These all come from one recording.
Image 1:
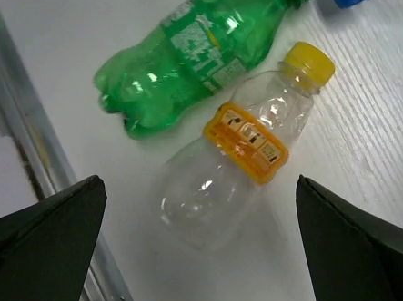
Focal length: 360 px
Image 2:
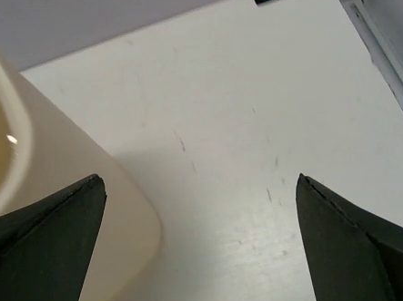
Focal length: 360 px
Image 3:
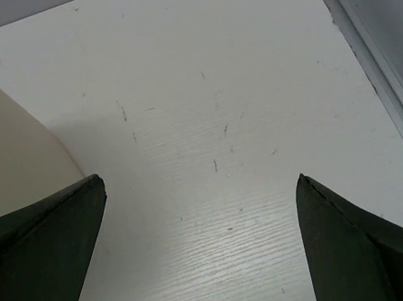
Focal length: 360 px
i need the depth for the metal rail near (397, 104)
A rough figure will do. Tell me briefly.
Looks like 37cm.
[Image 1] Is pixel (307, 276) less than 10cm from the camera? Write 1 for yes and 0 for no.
0
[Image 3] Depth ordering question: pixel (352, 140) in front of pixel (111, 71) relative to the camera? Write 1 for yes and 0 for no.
1
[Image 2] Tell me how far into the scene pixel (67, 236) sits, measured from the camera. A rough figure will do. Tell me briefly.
12cm or so.
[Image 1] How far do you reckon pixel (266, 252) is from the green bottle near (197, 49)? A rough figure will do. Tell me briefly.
approx 15cm
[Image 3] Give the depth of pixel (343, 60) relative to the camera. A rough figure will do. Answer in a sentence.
I'd say 39cm.
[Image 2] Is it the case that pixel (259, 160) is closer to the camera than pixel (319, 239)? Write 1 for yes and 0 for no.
0
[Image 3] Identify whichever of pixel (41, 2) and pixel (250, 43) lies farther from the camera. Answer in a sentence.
Pixel (41, 2) is more distant.
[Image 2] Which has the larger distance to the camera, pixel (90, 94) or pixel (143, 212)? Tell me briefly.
pixel (90, 94)
